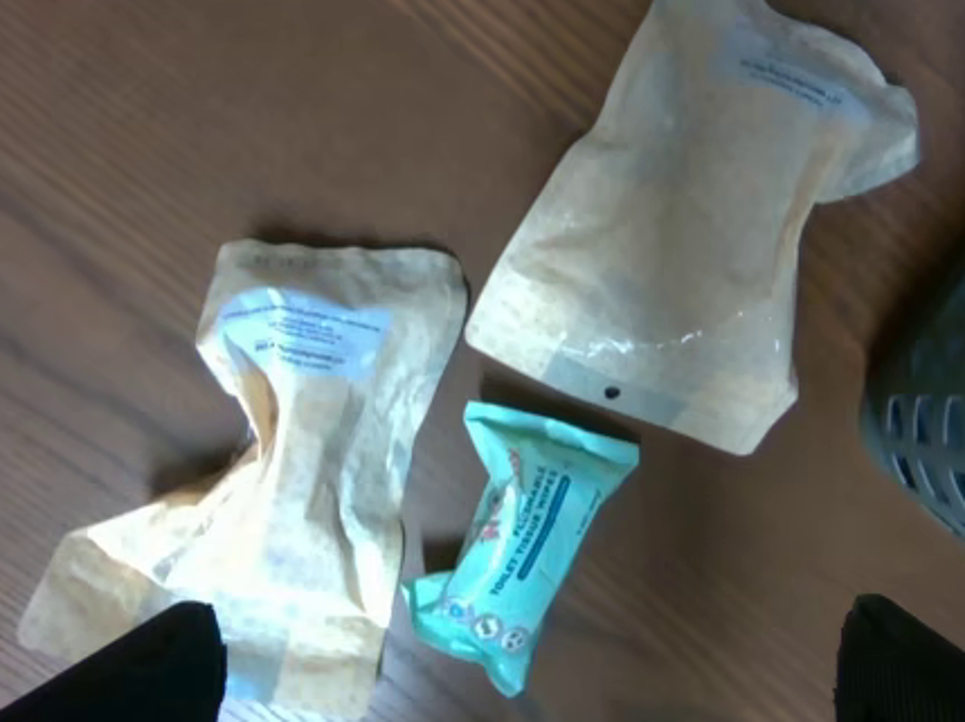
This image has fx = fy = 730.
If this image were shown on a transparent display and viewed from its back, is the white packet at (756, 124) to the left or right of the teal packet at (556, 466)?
left

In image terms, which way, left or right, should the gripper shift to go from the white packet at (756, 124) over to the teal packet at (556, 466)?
left

